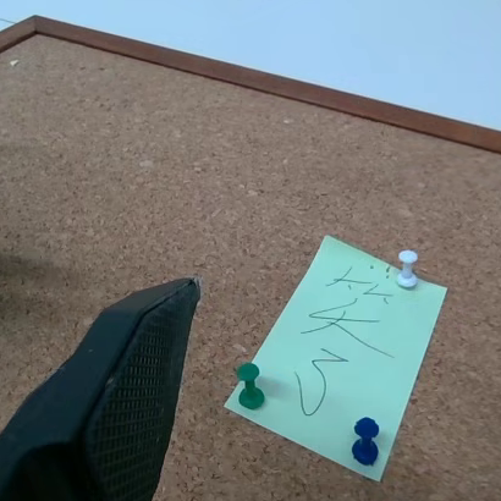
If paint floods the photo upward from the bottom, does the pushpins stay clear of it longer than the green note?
Yes

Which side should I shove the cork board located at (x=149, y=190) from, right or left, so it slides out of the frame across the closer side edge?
Right

